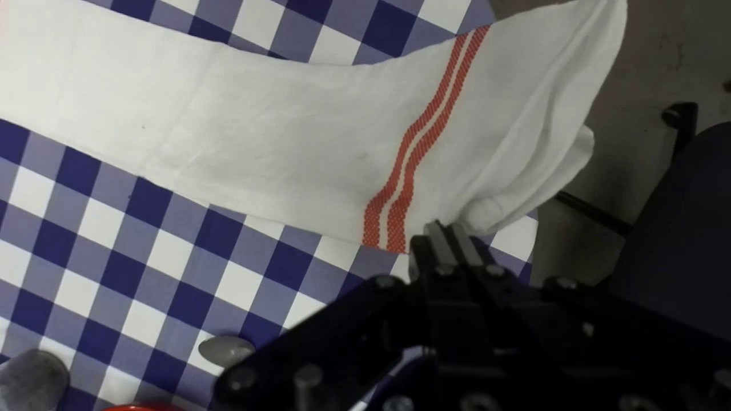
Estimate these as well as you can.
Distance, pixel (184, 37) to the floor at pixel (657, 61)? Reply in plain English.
~128.8 cm
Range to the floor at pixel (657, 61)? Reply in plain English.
Its depth is about 118.4 cm.
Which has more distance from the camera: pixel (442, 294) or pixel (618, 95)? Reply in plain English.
Pixel (618, 95), by depth.
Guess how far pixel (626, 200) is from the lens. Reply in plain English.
Looks like 124.5 cm.
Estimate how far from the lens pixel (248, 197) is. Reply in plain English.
It's about 41.8 cm away.
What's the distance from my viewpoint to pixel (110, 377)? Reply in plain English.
It's 48.4 cm away.
